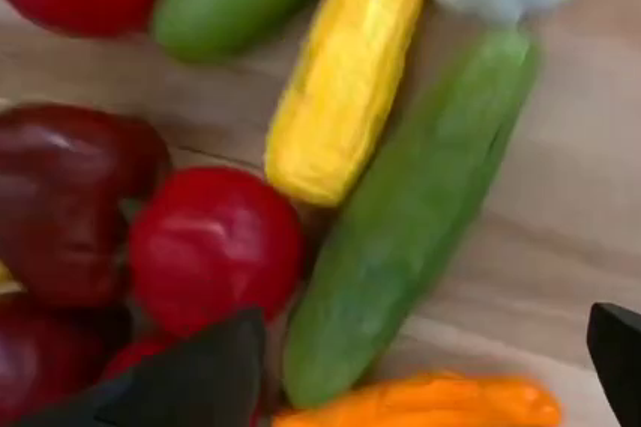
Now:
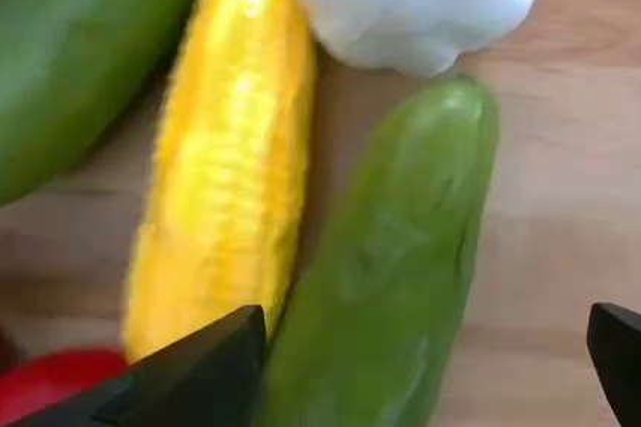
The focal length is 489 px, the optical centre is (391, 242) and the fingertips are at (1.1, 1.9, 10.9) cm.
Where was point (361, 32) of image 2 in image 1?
out of view
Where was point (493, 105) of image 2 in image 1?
[533, 49]
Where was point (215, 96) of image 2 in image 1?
[355, 9]
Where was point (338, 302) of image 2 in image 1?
[406, 163]
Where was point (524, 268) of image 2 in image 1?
[535, 178]
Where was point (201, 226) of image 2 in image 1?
[330, 94]
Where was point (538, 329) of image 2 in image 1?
[537, 227]
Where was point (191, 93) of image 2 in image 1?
[339, 5]
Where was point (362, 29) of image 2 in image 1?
out of view
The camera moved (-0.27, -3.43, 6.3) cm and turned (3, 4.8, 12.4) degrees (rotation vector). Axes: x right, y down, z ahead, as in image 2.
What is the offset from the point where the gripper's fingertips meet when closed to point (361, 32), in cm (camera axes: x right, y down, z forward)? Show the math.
Match in image 1: out of view, so can't triangulate
Depth by eye ~ 11.9 cm
Right of the camera = (x - centre x) * depth / focal length = (361 - 391) * 11.9 / 489 = -0.7 cm
Down from the camera = (y - centre y) * depth / focal length = (32 - 242) * 11.9 / 489 = -5.1 cm
Offset = (right, down, depth) - fingertips = (-0.7, -5.1, 11.9) - (1.1, 1.9, 10.9) = (-1.8, -7.0, 1.0) cm
Between the fingers? no
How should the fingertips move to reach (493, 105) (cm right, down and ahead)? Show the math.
Match in image 1: (533, 49)
Lens distortion: small
With the camera's turn undone = (533, 49) rotated by (-3, -4.8, -12.4) degrees = (447, 60)
Disparity in x = 447 - 493 = -46 px
Pixels from centre = 447 - 391 = 56 px
Depth = (focal length * move right - pixels from centre * move ahead) / disparity = (489 * (-0.27) - 56 * 6.3) / (-46) = (-132.03 - 352.8) / (-46) = -484.83 / (-46) = 10.5 cm
Right of the camera = (x - centre x) * depth / focal length = (493 - 391) * 10.5 / 489 = 2.2 cm
Down from the camera = (y - centre y) * depth / focal length = (105 - 242) * 10.5 / 489 = -2.9 cm
Offset = (right, down, depth) - fingertips = (2.2, -2.9, 10.5) - (1.1, 1.9, 10.9) = (1.1, -4.8, -0.4) cm
Between the fingers? no
